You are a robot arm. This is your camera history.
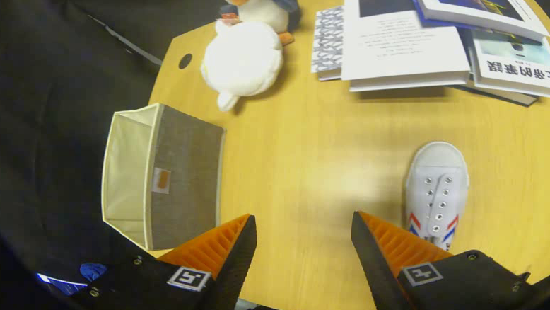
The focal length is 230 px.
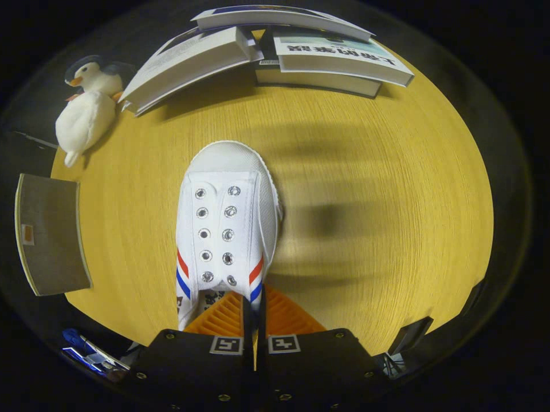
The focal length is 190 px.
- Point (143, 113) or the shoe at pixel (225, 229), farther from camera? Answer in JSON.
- {"answer": "point (143, 113)"}
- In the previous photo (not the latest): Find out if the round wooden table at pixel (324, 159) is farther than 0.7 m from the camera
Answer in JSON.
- {"answer": false}
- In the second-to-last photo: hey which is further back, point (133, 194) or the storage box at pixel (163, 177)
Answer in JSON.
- {"answer": "point (133, 194)"}
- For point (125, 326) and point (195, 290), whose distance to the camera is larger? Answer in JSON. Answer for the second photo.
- {"answer": "point (125, 326)"}
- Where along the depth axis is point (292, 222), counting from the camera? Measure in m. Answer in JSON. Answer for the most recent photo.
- {"answer_m": 0.192}
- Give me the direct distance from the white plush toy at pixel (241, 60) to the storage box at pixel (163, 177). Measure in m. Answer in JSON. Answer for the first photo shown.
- {"answer_m": 0.256}
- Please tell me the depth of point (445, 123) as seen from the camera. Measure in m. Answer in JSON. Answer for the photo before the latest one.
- {"answer_m": 0.281}
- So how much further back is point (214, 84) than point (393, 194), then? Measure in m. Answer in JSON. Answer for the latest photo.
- {"answer_m": 0.040}
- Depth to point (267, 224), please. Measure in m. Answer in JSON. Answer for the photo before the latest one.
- {"answer_m": 0.400}
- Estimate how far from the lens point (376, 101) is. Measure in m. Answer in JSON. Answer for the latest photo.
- {"answer_m": 0.195}
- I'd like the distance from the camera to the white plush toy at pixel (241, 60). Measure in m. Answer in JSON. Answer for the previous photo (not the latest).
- {"answer_m": 0.362}
